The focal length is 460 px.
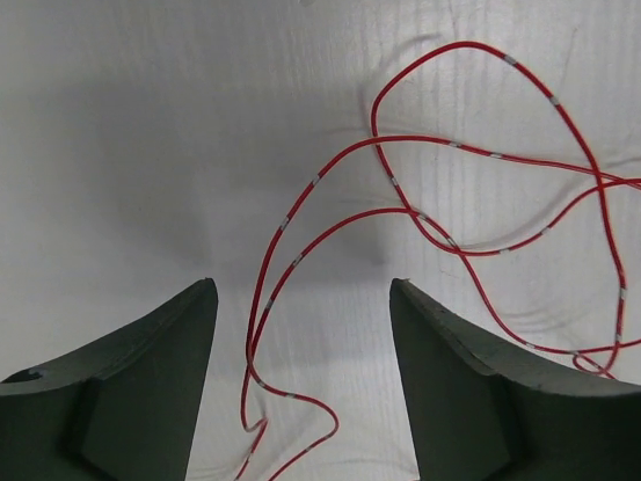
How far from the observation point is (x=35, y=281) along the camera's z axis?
0.494ft

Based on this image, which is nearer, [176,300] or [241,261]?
[176,300]

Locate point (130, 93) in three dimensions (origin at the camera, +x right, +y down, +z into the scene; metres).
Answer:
(-0.055, -0.042, 0.126)

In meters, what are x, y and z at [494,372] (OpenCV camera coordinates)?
(0.028, 0.022, 0.076)

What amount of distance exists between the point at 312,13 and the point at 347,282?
0.084 metres

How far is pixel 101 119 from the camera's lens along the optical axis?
0.129m

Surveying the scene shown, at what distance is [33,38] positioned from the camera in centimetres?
11.8

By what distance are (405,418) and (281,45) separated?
0.148 m

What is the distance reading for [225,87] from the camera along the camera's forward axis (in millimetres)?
127

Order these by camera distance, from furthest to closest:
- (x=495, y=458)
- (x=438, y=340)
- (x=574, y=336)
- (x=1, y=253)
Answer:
1. (x=574, y=336)
2. (x=1, y=253)
3. (x=438, y=340)
4. (x=495, y=458)

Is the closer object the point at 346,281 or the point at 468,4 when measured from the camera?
the point at 468,4

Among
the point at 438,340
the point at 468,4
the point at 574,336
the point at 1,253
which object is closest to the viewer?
the point at 438,340

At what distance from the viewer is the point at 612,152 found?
0.466 feet

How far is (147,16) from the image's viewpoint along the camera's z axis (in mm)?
118

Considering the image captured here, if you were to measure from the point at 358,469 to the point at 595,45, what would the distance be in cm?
18.0

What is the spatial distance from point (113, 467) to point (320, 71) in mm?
106

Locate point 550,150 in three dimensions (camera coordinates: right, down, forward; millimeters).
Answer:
(69, -27, 141)

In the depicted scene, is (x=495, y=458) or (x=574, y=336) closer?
(x=495, y=458)

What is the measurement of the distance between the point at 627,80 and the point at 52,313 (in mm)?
199

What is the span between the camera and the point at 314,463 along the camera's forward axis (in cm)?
19.6

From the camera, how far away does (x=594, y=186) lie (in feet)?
0.481

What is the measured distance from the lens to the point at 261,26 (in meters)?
0.121

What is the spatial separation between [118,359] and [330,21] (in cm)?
9.9
